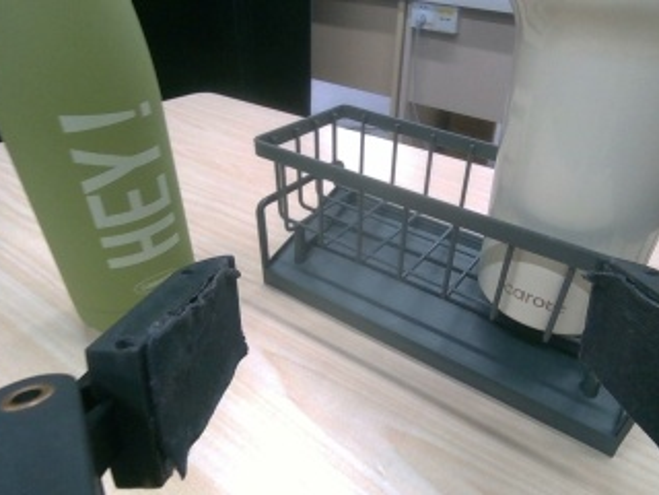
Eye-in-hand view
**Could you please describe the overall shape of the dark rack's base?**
Rectangular

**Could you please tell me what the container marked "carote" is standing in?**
A dark wire rack

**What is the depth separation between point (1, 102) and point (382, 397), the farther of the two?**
4.3 cm.

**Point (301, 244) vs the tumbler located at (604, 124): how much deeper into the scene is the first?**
15.1 cm.

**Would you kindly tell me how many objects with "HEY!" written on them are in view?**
One

